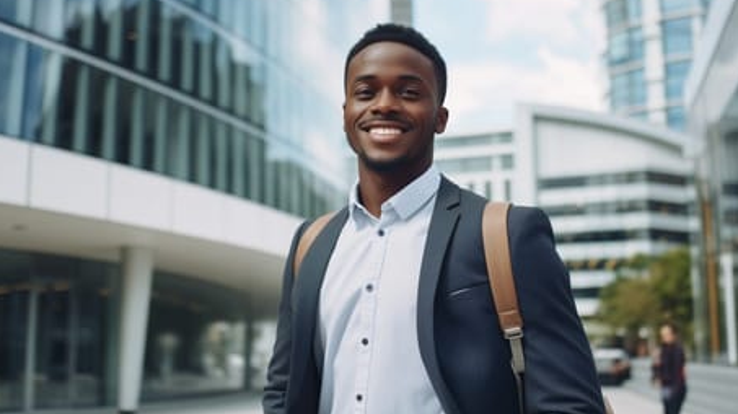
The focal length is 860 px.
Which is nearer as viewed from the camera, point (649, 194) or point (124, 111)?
point (124, 111)

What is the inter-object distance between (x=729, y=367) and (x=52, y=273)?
1919 centimetres

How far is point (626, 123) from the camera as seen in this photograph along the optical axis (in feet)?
256

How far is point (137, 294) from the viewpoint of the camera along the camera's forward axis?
65.2 feet

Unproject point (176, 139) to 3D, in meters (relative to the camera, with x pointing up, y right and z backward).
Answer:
(1.60, -4.56, -20.18)

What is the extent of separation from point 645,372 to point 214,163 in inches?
850

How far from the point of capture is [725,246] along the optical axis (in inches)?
1111

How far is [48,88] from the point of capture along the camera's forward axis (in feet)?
55.2

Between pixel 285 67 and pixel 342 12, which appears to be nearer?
pixel 285 67

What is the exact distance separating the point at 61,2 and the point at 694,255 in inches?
1074

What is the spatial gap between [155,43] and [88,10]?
2162 mm

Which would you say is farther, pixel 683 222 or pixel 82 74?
pixel 683 222

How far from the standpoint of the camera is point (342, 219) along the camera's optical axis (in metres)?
2.11

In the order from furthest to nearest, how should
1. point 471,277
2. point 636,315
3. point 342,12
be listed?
point 636,315, point 342,12, point 471,277

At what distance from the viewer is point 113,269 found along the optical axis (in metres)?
22.6

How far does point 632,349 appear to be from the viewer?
64.6 meters

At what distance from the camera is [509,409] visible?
1.77 meters

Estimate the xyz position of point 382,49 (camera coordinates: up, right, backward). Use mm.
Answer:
(357, 29, -1948)

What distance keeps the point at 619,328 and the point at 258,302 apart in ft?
117

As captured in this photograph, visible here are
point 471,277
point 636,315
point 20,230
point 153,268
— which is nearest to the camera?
point 471,277

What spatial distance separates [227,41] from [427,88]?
70.6ft

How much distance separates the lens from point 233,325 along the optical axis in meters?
31.3

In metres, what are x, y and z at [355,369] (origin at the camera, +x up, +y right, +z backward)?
(-0.35, -0.03, -1.86)
